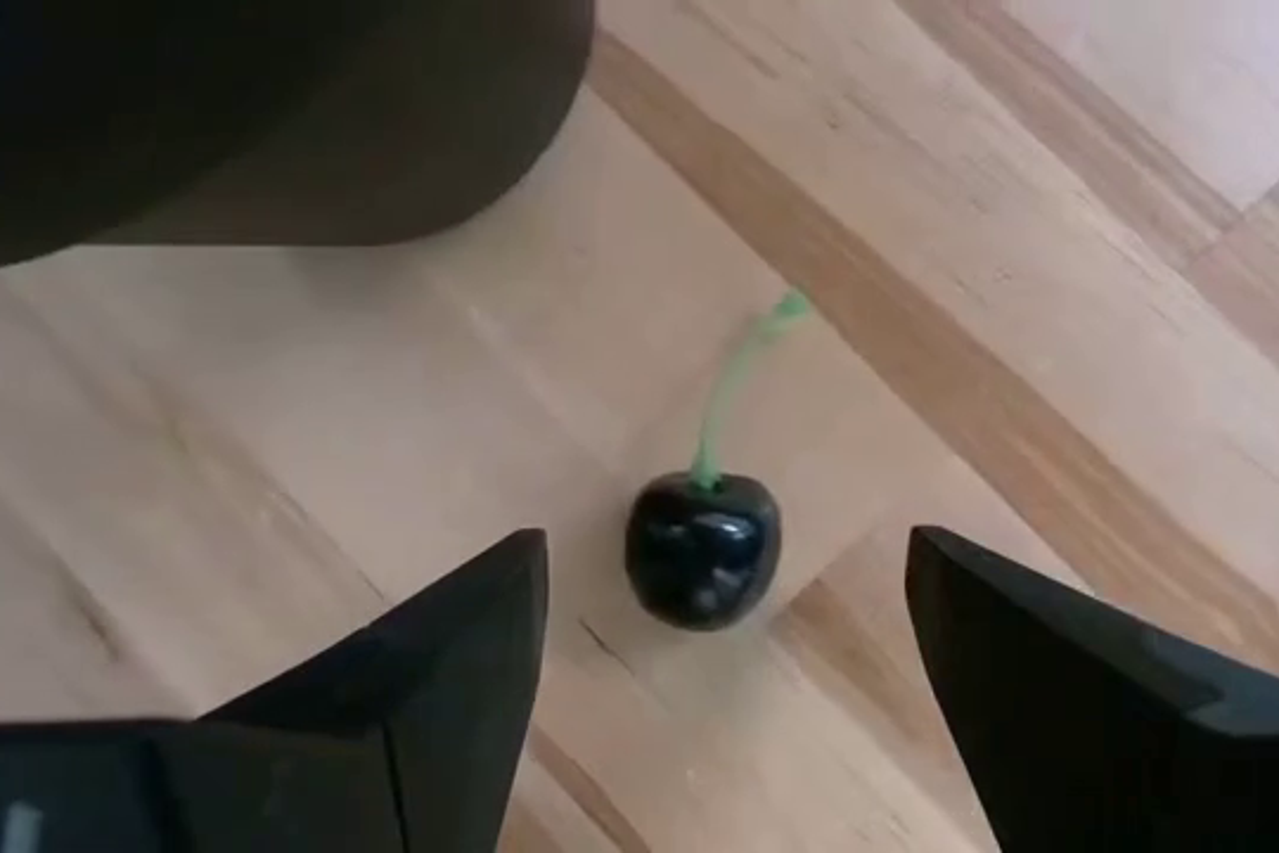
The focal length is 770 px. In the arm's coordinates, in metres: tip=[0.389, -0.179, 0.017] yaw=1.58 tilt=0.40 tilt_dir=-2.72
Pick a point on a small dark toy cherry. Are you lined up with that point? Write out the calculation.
Small dark toy cherry: at (702, 550)
Where the gripper would land: (739, 554)
Error right in the image ≈ -0.006 m
Error up in the image ≈ 0.000 m
Image right, in the arm's axes = (cos(yaw), sin(yaw)) = (cos(1.58), sin(1.58)) = (-0.009, 1.000)
Image up, in the arm's axes = (-sin(yaw), cos(yaw)) = (-1.000, -0.009)
Move = error right × image right + error up × image up = -0.006 × (-0.009, 1.000) + 0.000 × (-1.000, -0.009) = (0.000, -0.006) m
Goal = tip + move = (0.389, -0.179) + (0.000, -0.006) = (0.389, -0.185) m
Length of the move = √(0.000² + (-0.006)²) = 0.006 m
Lined up (within 0.02 m)? 0.006 < 0.02, so yes
